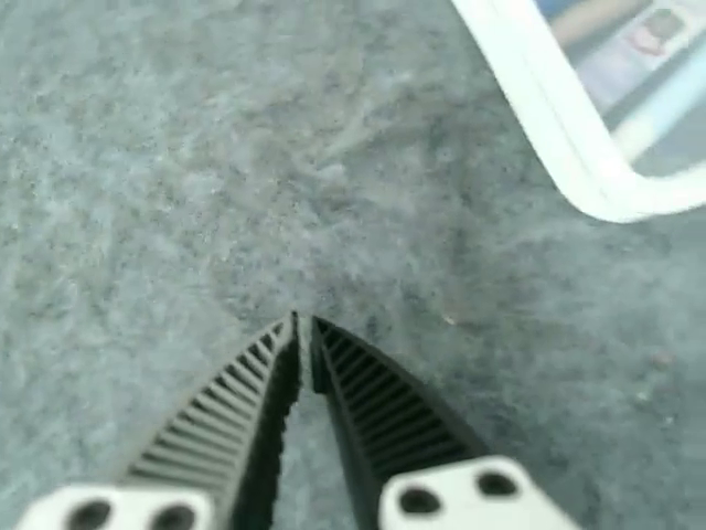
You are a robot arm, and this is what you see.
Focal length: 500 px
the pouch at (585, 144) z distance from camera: 14.7 cm
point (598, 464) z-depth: 14.6 cm
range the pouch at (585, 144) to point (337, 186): 7.9 cm
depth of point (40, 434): 16.5 cm
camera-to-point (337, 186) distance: 17.3 cm
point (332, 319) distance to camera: 16.3 cm
